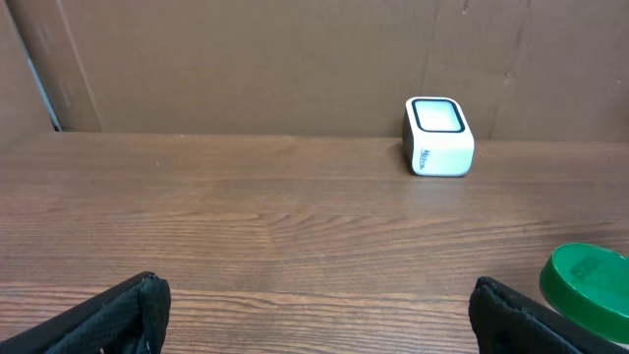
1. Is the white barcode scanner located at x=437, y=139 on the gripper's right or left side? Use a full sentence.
From the hand's current position, the white barcode scanner located at x=437, y=139 is to the right.
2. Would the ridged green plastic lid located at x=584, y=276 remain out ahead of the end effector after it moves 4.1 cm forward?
Yes.
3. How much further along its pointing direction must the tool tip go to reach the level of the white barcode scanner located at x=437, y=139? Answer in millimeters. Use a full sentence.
The along-axis distance from the fingertips to the white barcode scanner located at x=437, y=139 works out to 378 mm.
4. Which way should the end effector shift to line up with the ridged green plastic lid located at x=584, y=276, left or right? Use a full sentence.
The ridged green plastic lid located at x=584, y=276 is positioned to the gripper's right.
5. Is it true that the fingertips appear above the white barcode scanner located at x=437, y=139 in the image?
No.
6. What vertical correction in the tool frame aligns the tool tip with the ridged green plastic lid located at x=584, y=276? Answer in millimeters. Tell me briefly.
Go 81 mm down.
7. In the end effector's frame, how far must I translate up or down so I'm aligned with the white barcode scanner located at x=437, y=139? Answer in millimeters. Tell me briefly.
Shift 84 mm down.
